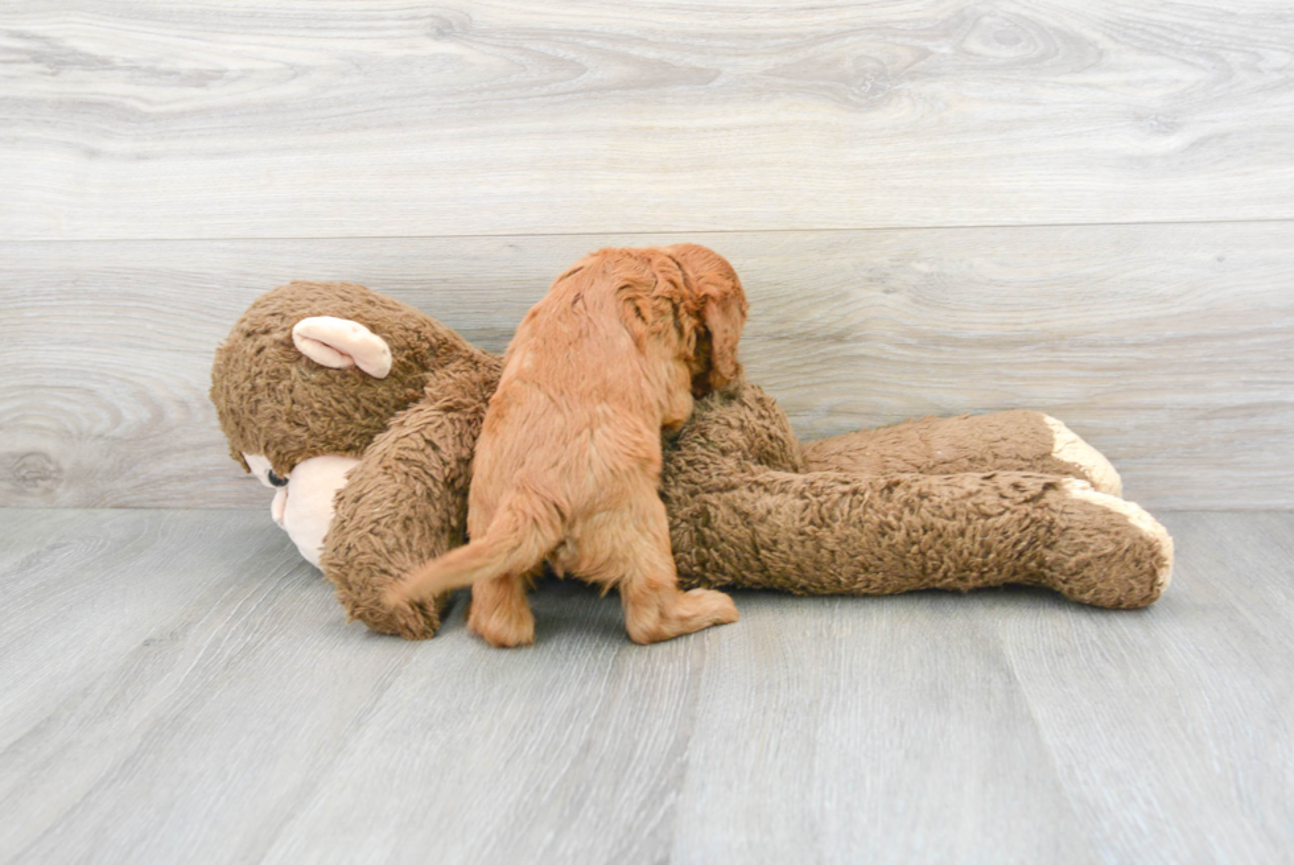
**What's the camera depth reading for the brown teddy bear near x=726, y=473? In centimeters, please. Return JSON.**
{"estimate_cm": 97.2}

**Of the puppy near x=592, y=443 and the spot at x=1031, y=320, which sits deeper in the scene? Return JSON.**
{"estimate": "spot at x=1031, y=320"}

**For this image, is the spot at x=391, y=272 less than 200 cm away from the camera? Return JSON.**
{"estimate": true}

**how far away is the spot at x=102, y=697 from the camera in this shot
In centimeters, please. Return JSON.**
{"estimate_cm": 87.9}

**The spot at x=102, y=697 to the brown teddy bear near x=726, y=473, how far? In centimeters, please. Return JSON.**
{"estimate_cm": 45.6}

